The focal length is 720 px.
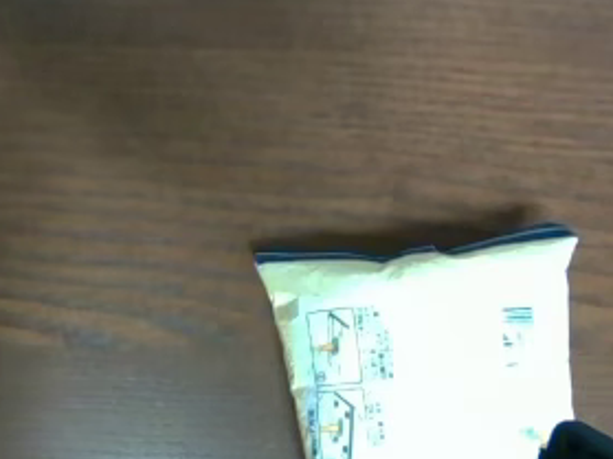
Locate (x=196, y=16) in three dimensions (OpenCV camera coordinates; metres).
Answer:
(-0.054, -0.104, 0.342)

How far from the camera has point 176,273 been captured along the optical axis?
325 millimetres

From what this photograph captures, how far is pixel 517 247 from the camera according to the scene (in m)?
0.315

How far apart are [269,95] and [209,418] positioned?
6.03 inches

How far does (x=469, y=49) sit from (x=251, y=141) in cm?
11.6

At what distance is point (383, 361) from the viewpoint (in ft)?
0.970

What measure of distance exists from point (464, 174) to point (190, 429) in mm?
175

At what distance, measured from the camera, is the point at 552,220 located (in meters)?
0.358

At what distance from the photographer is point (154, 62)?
33.6 centimetres

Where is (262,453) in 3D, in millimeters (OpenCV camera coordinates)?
(-21, 100, 322)

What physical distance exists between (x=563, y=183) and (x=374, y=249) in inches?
3.80

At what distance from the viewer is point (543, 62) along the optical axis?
368 mm

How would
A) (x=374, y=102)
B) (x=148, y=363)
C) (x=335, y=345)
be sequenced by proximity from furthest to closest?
(x=374, y=102) > (x=148, y=363) > (x=335, y=345)

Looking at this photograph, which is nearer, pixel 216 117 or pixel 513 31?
pixel 216 117

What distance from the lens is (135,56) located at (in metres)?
0.335

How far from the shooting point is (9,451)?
303mm

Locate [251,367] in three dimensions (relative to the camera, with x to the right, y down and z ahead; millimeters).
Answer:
(-26, 63, 326)

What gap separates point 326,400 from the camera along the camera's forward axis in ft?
0.956

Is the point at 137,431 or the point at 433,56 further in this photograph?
the point at 433,56

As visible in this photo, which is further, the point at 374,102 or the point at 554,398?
the point at 374,102

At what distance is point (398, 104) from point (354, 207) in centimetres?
5.5

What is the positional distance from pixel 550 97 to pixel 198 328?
0.664 ft

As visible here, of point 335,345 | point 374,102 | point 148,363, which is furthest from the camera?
point 374,102
